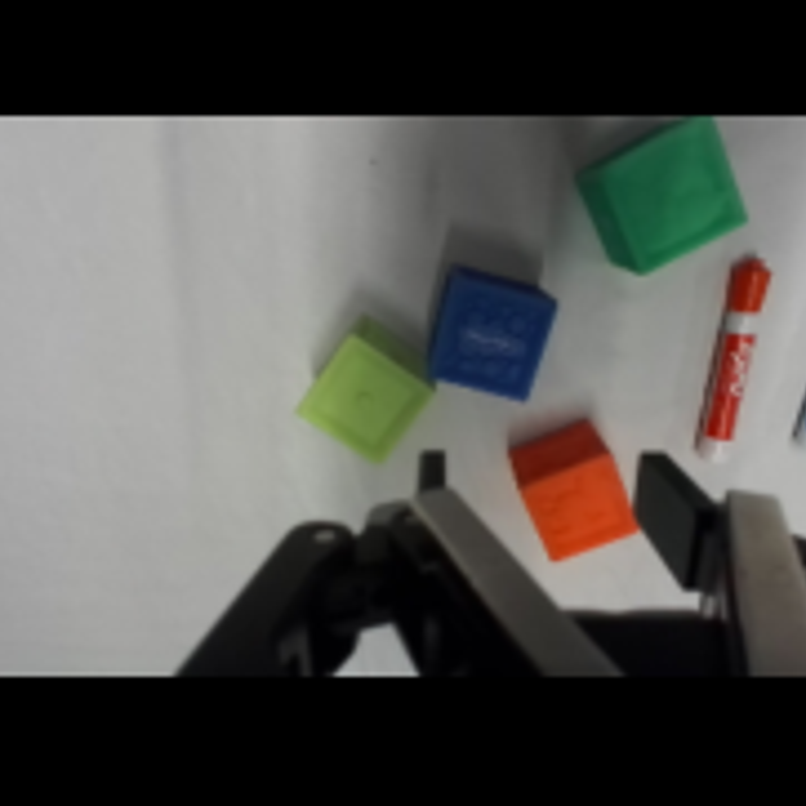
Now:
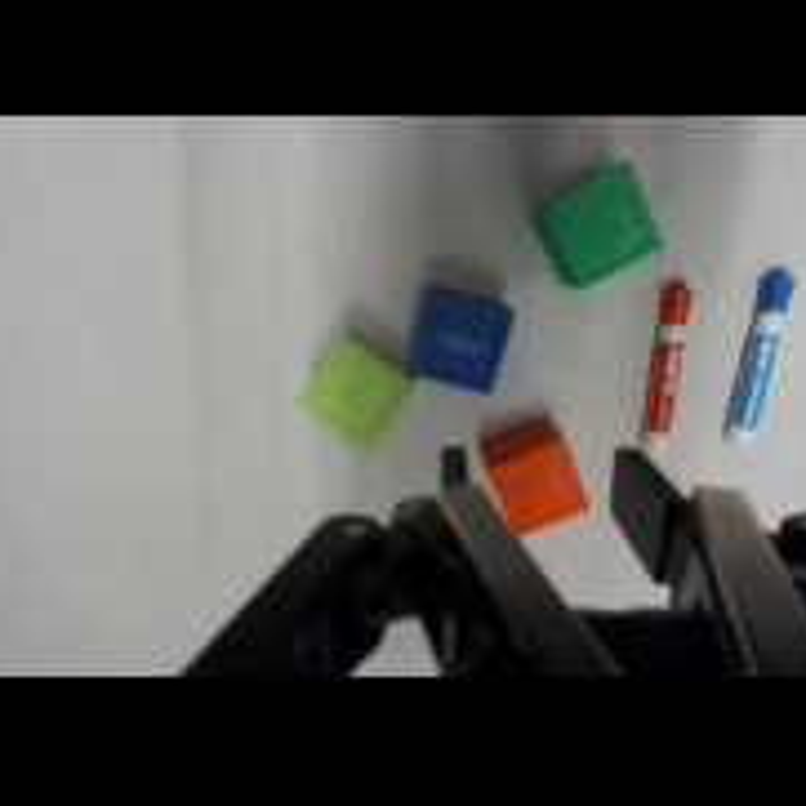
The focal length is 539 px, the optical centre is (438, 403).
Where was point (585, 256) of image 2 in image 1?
[647, 232]
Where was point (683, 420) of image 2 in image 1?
[748, 424]
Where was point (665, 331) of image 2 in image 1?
[733, 321]
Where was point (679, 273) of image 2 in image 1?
[754, 250]
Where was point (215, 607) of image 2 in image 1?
[216, 624]
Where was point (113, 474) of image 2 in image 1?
[95, 482]
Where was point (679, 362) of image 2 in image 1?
[748, 357]
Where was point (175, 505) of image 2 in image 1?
[166, 516]
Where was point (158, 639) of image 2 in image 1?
[155, 655]
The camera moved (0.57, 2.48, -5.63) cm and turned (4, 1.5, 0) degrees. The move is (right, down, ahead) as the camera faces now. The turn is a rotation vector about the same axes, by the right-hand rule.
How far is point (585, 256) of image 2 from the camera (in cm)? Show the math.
Same point in image 1: (647, 232)
Lens distortion: small
With the camera's turn undone = (647, 232) rotated by (-4, -1.5, 0) degrees = (627, 274)
Parallax in x = 627 - 585 = 42 px
Pixels from centre = 627 - 438 = 189 px
Depth = (focal length × move right - pixels from centre × move ahead) / parallax = (539 × 0.57 - 189 × (-5.63)) / 42 = (307.23 - (-1064.07)) / 42 = 1371.3 / 42 = 32.6 cm
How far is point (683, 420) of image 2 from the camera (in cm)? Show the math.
Same point in image 1: (748, 424)
Lens distortion: small
With the camera's turn undone = (748, 424) rotated by (-4, -1.5, 0) degrees = (731, 461)
Parallax in x = 731 - 683 = 48 px
Pixels from centre = 731 - 438 = 293 px
Depth = (focal length × move right - pixels from centre × move ahead) / parallax = (539 × 0.57 - 293 × (-5.63)) / 48 = (307.23 - (-1649.59)) / 48 = 1956.82 / 48 = 40.8 cm
